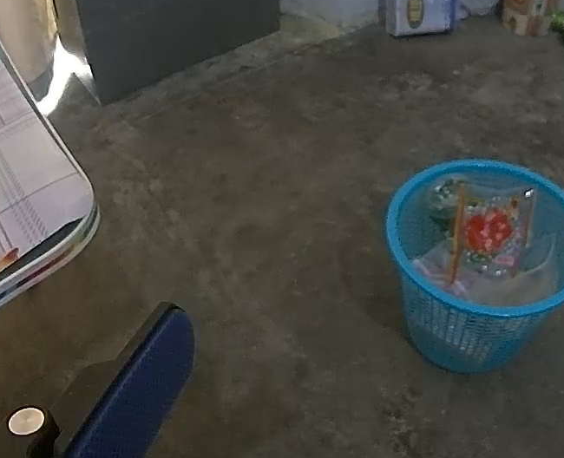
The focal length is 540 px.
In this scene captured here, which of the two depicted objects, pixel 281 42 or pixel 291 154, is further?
pixel 281 42

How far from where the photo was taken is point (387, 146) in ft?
3.200

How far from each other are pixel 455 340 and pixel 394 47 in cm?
87.3

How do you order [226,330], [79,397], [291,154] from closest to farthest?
[79,397] < [226,330] < [291,154]

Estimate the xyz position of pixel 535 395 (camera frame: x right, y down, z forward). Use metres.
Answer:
(0.314, 0.226, 0.610)

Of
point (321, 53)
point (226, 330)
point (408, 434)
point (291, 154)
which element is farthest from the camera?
point (321, 53)

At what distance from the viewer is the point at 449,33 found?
1276mm

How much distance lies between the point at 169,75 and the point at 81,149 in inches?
11.74

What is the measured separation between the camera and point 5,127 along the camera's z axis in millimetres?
342

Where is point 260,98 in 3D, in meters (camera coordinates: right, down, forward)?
(-0.050, -0.274, 1.112)

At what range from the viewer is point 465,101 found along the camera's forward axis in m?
1.062

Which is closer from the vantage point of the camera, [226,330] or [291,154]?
[226,330]

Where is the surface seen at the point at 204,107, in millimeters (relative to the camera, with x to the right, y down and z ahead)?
(-170, -252, 1106)

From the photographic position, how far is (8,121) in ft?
1.144

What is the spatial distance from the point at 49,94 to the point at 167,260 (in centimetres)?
64.5

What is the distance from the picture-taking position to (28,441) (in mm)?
74

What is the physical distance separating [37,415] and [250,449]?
1.920 ft

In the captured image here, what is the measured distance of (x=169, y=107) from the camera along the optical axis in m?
1.113

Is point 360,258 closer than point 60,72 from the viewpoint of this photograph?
Yes

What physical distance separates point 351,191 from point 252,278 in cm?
23.8

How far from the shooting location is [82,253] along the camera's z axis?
85.0cm

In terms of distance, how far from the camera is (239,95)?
112.1cm

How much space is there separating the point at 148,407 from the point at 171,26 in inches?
45.66
